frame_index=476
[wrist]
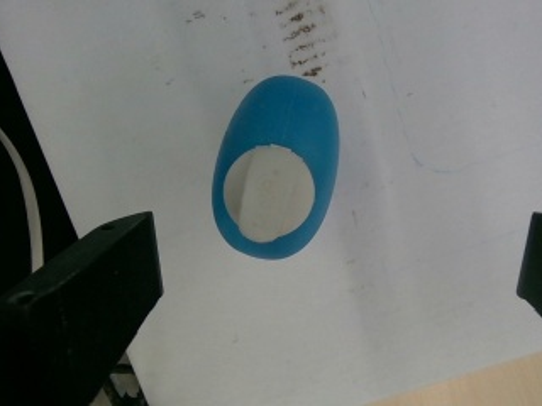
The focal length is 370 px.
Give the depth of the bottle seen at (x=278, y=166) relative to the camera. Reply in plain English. I'd say 12.8cm.
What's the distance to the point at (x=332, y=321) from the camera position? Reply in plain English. It's roughly 33.6cm from the lens.
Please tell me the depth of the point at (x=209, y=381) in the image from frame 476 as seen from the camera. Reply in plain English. I'd say 35.1cm.
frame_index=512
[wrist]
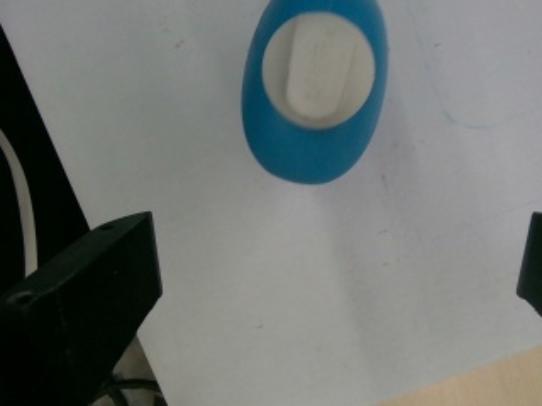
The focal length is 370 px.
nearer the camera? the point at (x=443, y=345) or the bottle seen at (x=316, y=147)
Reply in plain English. Looks like the bottle seen at (x=316, y=147).
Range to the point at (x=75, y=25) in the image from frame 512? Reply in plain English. Around 29.5cm.
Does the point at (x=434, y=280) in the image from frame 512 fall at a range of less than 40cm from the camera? yes
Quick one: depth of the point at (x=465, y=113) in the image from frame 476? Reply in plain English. Approximately 30.3cm.
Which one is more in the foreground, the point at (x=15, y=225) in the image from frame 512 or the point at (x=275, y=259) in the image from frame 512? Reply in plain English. That would be the point at (x=275, y=259) in the image from frame 512.
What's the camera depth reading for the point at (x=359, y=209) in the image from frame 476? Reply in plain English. 32.0cm or so.
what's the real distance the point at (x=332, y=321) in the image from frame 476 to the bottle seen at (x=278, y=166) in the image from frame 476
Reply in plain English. approx 24.7cm
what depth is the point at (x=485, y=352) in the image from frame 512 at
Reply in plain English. 29.9cm from the camera.
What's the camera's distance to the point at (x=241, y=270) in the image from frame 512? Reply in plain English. Approximately 30.6cm.
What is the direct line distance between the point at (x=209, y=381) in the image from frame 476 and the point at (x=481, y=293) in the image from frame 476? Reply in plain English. 26.7cm or so.
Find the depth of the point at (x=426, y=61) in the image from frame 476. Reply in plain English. Its depth is about 29.9cm.
